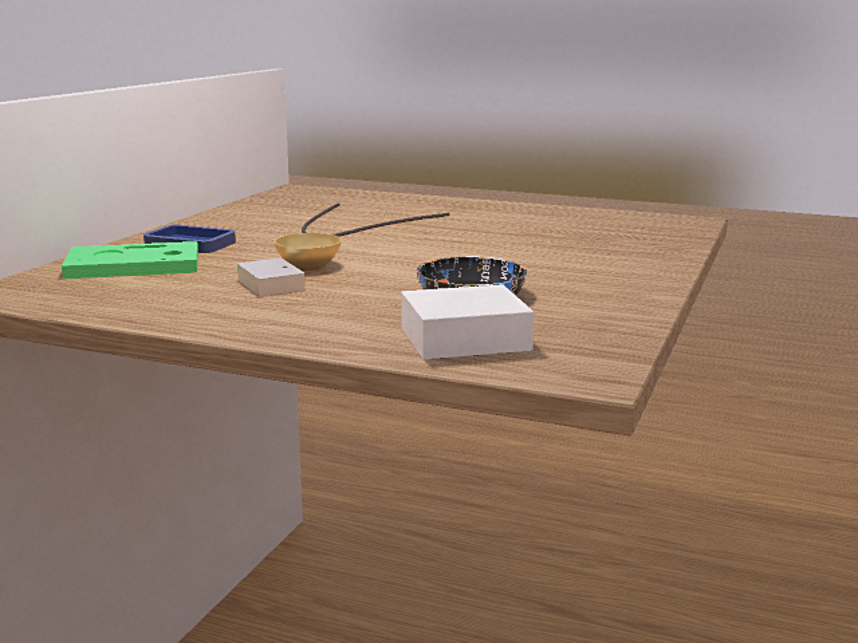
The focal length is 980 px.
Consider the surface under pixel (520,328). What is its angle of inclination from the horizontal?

~90°

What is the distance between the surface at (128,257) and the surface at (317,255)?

~25.1 cm

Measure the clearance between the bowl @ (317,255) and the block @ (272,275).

~0.8 cm

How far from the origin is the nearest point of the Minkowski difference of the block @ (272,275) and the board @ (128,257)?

~7.1 cm

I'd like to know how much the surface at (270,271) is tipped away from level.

~2°

